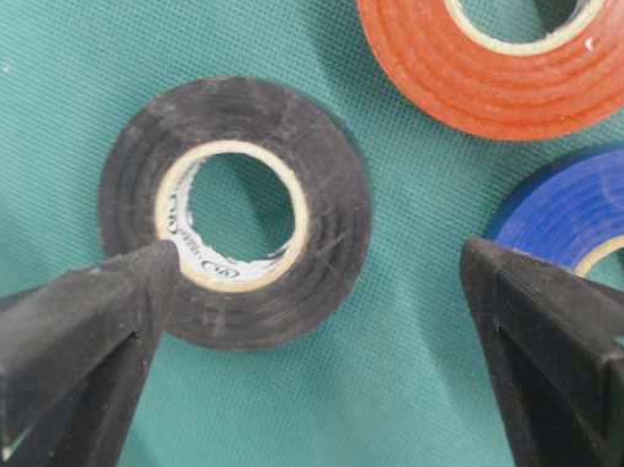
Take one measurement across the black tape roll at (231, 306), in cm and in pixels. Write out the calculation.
Actual span ≈ 6.7 cm
Edge pixels: (154, 101), (323, 319)
Apparent span = sqrt((323 - 154)^2 + (319 - 101)^2) = 276 px
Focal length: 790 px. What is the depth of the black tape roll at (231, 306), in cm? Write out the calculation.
Distance from the camera = focal length * actual span / apparent span = 790 * 6.7 / 276 = 19.2 cm
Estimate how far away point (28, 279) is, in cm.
22.0
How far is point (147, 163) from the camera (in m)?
0.192
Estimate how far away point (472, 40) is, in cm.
17.6
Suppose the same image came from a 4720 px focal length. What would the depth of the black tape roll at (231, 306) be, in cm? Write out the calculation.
Distance from the camera = focal length * actual span / apparent span = 4720 * 6.7 / 276 = 114.6 cm
